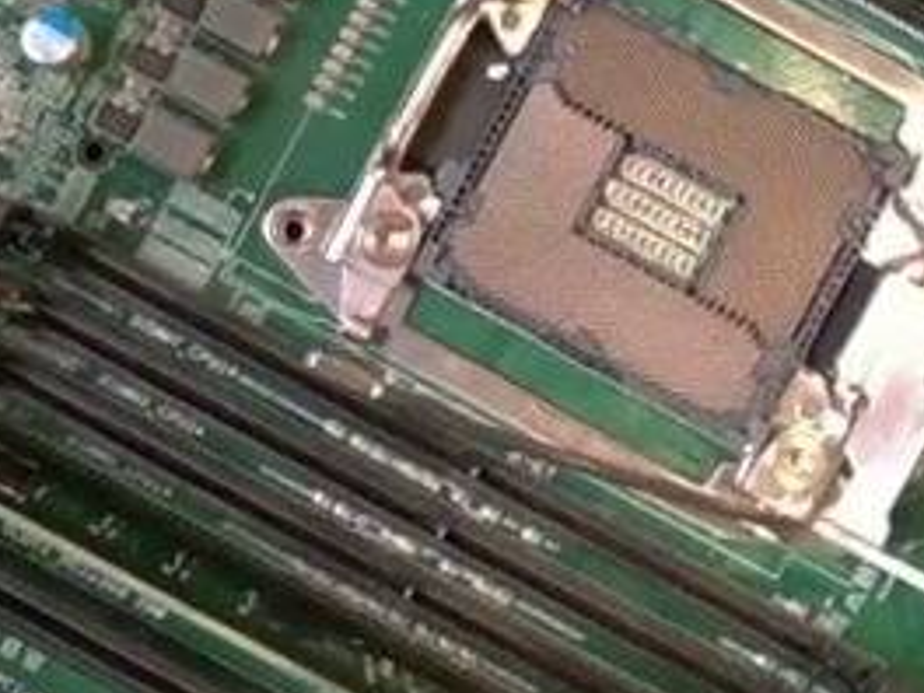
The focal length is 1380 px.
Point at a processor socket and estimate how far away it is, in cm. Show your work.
Pixel: (663, 215)
Edges: (490, 123), (828, 306)
Apparent span = √((828 - 490)² + (306 - 123)²) = 384 px
Actual span ≈ 5.8 cm
Depth = focal length × actual span / apparent span = 1380 × 5.8 / 384 = 20.8 cm
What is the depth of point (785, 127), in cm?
20.8
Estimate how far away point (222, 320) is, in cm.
20.4
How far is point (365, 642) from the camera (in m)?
0.20
